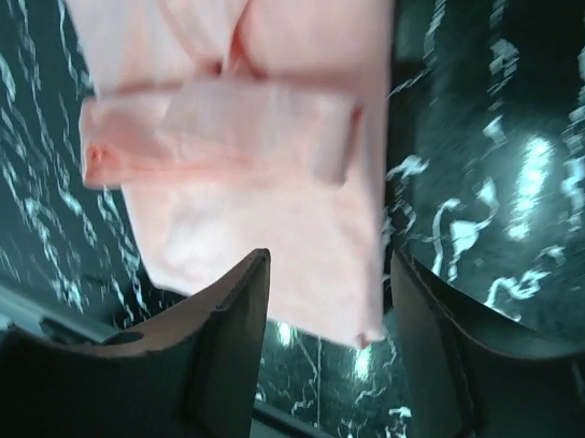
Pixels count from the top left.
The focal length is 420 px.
### Lateral offset, tool tip to the salmon fabric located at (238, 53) (cm)?
4.9 to the left

### Would moving the gripper 5 cm in its pointing direction leave it still before the salmon fabric?
yes

